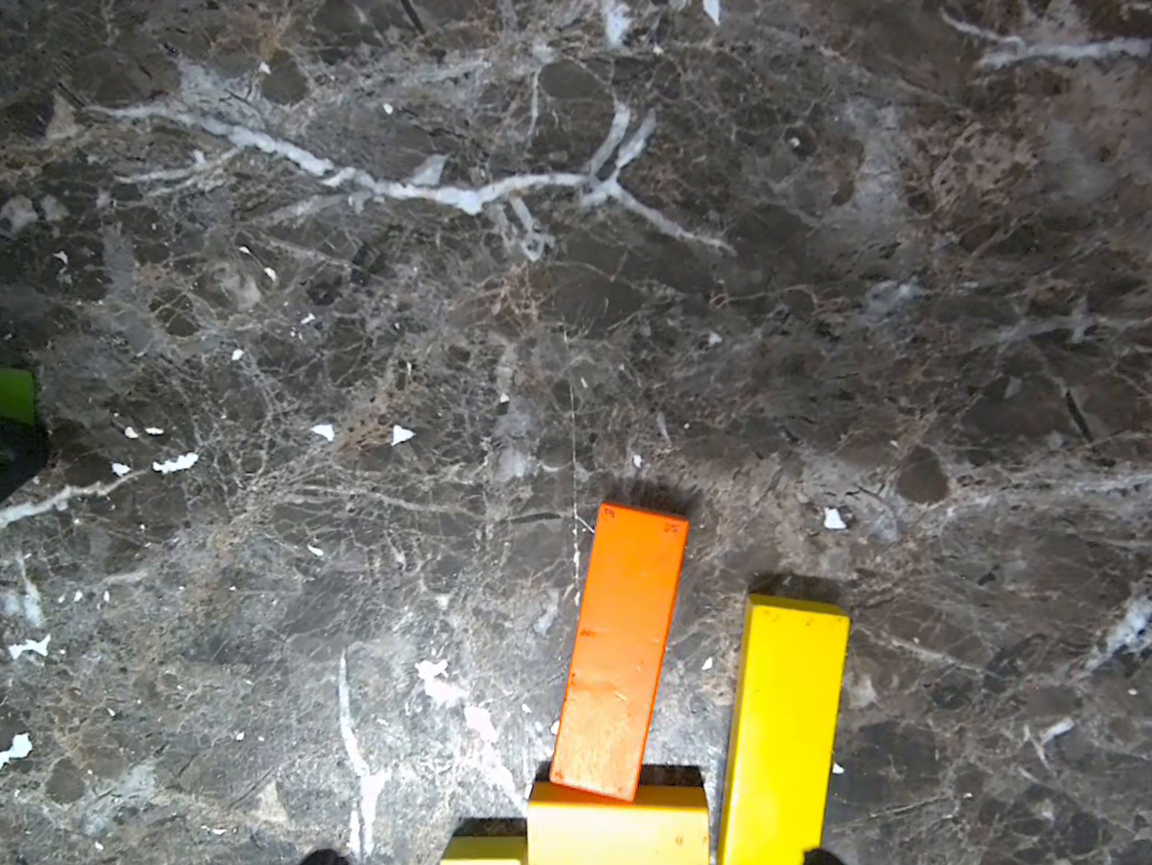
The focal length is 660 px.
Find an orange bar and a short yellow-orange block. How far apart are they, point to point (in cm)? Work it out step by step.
Orange bar: at (635, 561), depth: about 21.1 cm
Short yellow-orange block: at (603, 845), depth: about 21.8 cm
Gap in the image plane: about 8.9 cm
Depth gap = 21.8 - 21.1 = 0.7 cm
Total distance = sqrt(gap in the image plane^2 + depth gap^2) = sqrt(8.9^2 + 0.7^2) = 8.9 cm
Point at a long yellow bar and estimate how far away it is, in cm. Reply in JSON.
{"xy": [486, 862], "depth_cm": 22.4}
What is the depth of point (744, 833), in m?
0.213
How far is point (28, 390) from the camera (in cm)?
23.3
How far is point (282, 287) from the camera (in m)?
0.232
